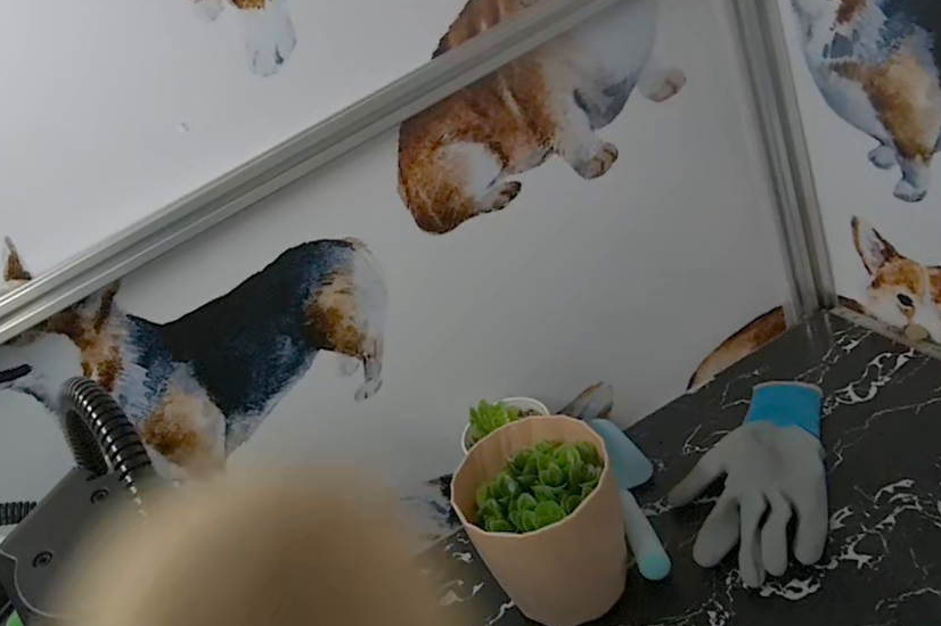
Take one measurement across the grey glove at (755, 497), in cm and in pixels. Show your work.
Actual size ~ 12.7 cm
Edge pixels: (725, 436), (788, 564)
Apparent size = sqrt((788 - 725)**2 + (564 - 436)**2) = 143 px
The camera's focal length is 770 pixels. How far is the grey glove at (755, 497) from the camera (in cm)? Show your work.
Distance from the camera = focal length * actual size / apparent size = 770 * 12.7 / 143 = 68.4 cm
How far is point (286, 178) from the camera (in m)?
0.690
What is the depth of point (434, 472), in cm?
83.9
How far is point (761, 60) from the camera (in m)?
0.775
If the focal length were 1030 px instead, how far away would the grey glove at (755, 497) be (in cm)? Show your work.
Distance from the camera = focal length * actual size / apparent size = 1030 * 12.7 / 143 = 91.5 cm
